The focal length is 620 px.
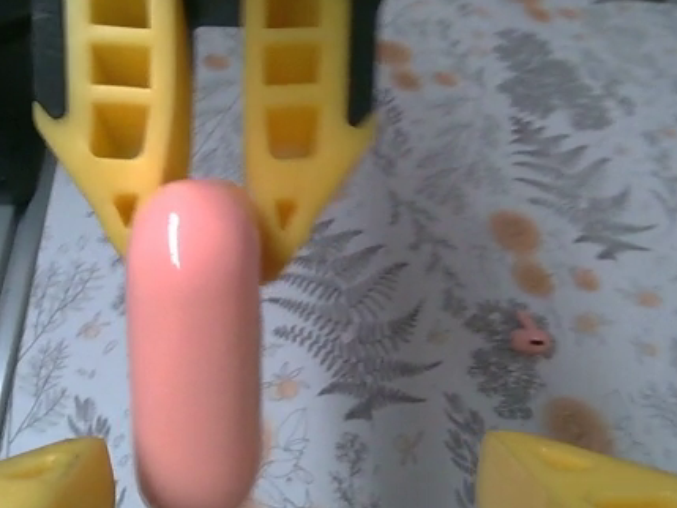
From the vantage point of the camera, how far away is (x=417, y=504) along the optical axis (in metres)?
0.32

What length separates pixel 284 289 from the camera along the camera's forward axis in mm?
382

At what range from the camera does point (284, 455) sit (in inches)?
12.58

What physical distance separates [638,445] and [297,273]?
220mm

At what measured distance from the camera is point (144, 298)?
0.09 meters

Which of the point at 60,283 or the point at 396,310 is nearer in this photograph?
the point at 60,283

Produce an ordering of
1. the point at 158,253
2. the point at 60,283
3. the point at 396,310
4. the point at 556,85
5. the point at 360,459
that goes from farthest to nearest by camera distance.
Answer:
the point at 556,85
the point at 396,310
the point at 60,283
the point at 360,459
the point at 158,253

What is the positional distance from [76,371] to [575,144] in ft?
1.41

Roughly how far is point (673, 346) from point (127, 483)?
1.137ft

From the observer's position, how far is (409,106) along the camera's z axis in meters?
0.52

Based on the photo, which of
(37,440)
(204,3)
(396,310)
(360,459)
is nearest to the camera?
(204,3)

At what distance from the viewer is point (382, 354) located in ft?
1.21

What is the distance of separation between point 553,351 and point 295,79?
0.32 m

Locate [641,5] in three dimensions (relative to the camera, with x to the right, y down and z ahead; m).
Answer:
(0.350, -0.288, 0.727)

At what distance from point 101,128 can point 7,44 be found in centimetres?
32.3

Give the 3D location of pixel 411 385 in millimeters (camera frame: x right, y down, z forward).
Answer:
(41, 75, 360)

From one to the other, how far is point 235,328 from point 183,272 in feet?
0.04

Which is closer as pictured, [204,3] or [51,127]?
[51,127]

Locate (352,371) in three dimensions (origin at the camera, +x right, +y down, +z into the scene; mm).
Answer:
(8, 67, 358)

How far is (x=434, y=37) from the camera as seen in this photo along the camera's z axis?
598 millimetres

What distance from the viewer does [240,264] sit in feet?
0.32

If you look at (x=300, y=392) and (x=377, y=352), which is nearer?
(x=300, y=392)

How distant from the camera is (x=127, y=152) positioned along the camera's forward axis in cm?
12.0
